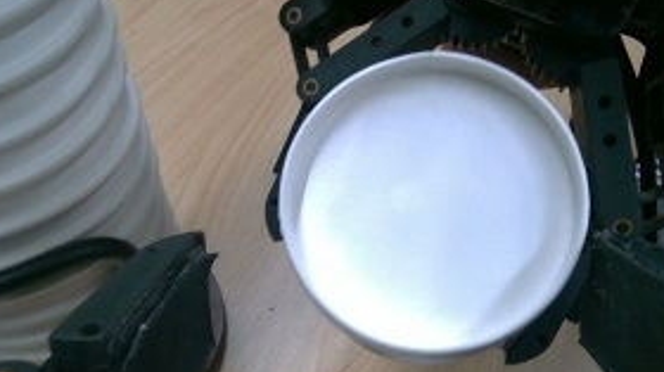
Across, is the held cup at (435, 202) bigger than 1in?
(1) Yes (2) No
(1)

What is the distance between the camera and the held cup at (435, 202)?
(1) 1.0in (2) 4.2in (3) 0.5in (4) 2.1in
(2)

